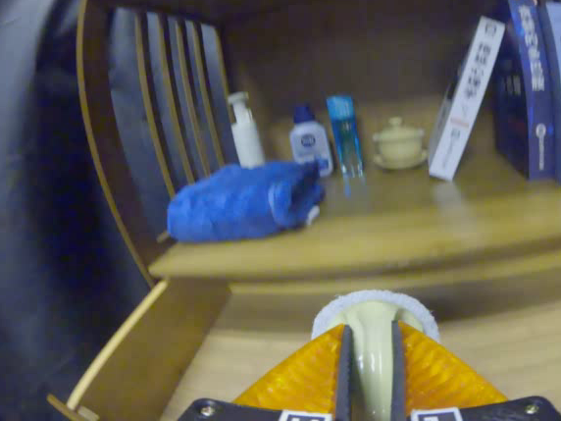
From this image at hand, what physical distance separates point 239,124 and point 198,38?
189 millimetres

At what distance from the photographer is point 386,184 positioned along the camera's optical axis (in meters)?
0.406

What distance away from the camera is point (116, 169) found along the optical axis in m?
0.310

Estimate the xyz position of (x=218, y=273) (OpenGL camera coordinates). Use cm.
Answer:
(-6.2, -6.8, -30.2)

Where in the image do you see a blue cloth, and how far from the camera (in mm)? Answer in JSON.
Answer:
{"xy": [244, 200], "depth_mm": 329}

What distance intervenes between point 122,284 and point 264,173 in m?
0.537

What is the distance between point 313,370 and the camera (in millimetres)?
98

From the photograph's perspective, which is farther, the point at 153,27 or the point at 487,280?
the point at 153,27

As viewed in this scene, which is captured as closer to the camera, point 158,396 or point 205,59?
point 158,396

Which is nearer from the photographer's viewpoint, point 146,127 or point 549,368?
point 549,368

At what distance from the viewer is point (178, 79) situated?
16.95 inches

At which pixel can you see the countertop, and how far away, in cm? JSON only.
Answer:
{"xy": [426, 228], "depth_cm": 27.1}

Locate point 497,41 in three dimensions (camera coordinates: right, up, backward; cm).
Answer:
(24.0, 23.8, -26.6)

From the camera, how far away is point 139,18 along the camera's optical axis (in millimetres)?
322

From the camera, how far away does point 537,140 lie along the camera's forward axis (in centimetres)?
27.2

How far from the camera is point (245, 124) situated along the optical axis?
49.6cm

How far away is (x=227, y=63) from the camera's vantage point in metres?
0.541

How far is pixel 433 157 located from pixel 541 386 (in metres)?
0.345

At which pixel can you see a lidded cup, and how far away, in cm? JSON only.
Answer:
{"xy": [398, 142], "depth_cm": 41.9}

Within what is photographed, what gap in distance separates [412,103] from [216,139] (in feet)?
1.094
